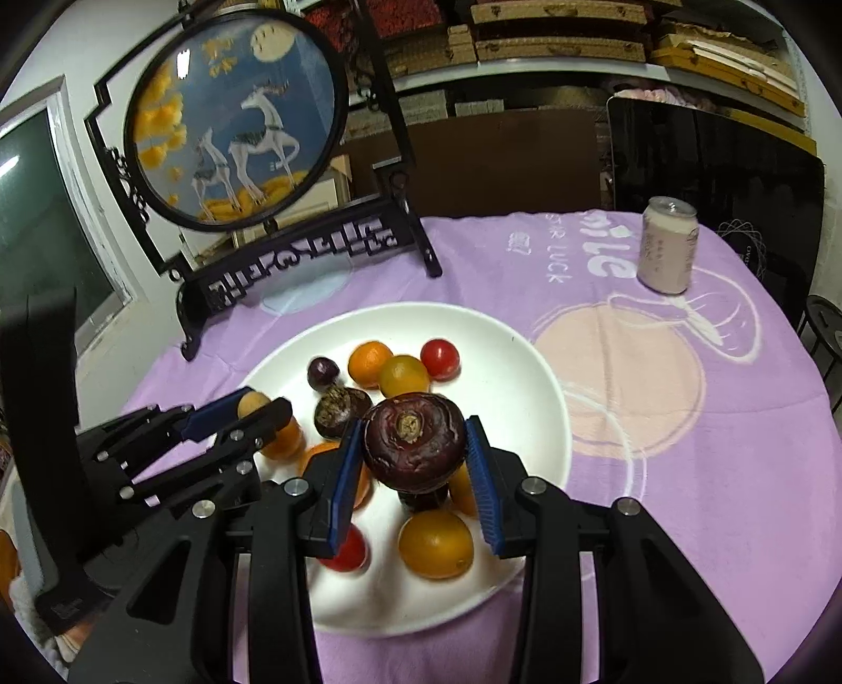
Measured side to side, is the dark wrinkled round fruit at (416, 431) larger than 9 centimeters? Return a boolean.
false

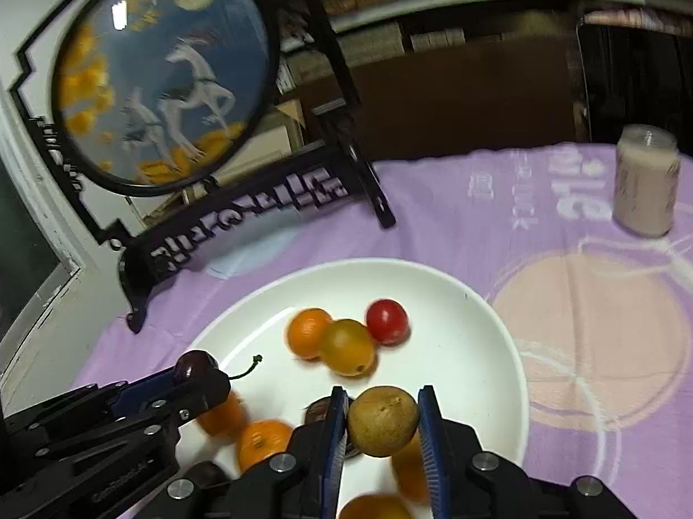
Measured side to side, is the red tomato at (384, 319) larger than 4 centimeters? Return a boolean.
false

